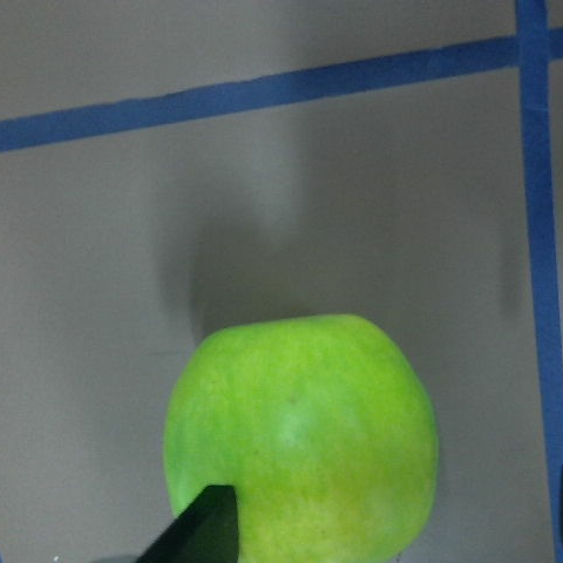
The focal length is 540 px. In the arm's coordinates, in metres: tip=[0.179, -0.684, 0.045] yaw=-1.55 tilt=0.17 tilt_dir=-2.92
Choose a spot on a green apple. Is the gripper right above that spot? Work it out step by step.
Green apple: at (305, 413)
Where the gripper would land: (391, 478)
Error right in the picture ≈ -0.025 m
Error up in the picture ≈ 0.024 m
Picture right, in the arm's axes = (cos(yaw), sin(yaw)) = (cos(-1.55), sin(-1.55)) = (0.021, -1.000)
Picture up, in the arm's axes = (-sin(yaw), cos(yaw)) = (1.000, 0.021)
Move = error right × picture right + error up × picture up = -0.025 × (0.021, -1.000) + 0.024 × (1.000, 0.021) = (0.023, 0.026) m
Target = tip + move = (0.179, -0.684) + (0.023, 0.026) = (0.202, -0.658) m
Distance to move = √(0.023² + 0.026²) = 0.035 m
Lined up (within 0.02 m)? 0.035 ≥ 0.02, so no
